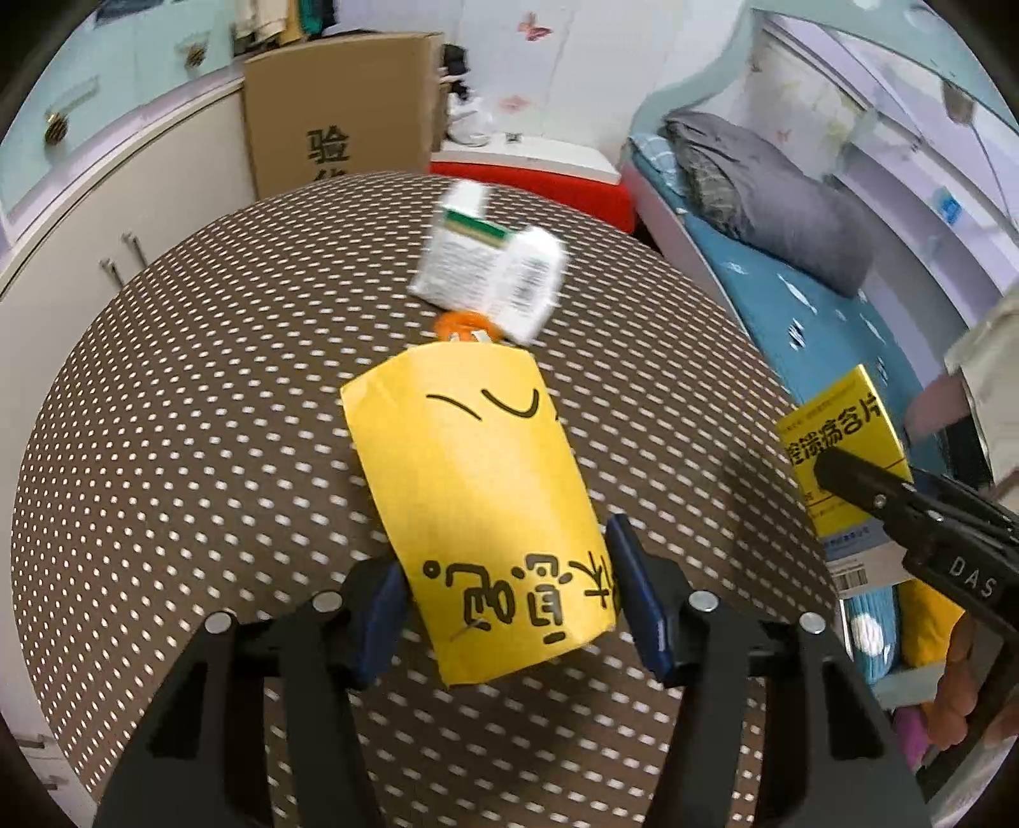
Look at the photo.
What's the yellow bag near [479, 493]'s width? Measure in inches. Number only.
2.1

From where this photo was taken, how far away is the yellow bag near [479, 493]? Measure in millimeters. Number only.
92

